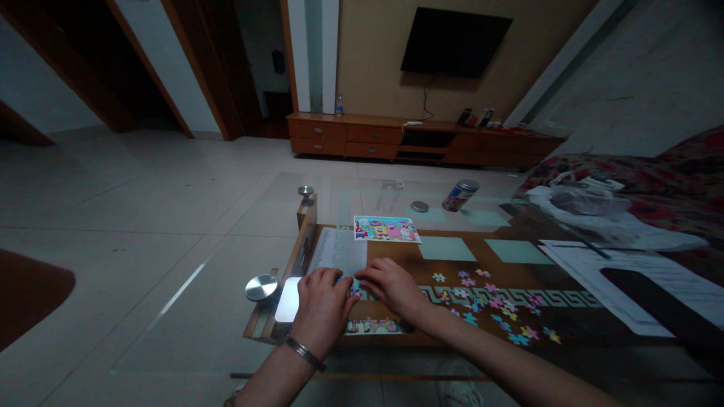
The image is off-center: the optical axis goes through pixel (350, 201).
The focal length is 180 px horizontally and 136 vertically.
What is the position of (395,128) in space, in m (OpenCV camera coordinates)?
(0.375, -0.805, 1.474)

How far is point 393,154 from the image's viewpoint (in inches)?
63.50

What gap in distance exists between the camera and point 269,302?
348mm

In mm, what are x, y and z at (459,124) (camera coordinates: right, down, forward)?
(1065, -984, 1718)

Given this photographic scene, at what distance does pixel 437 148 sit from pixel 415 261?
1377 mm

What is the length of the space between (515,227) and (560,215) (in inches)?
7.93

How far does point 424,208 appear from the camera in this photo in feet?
1.749

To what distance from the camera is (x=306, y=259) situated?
66.3 cm

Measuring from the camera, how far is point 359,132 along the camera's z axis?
1472mm

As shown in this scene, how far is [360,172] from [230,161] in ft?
3.762

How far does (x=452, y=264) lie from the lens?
729 millimetres

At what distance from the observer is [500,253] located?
40.8 centimetres

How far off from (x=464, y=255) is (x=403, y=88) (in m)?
1.846

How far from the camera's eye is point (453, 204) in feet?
1.685

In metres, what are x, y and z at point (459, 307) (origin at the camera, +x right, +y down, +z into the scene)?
(0.183, 0.237, 0.295)

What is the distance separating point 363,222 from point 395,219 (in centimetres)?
8.9

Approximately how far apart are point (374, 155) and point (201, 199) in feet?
4.491

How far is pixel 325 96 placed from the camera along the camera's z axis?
1543 mm
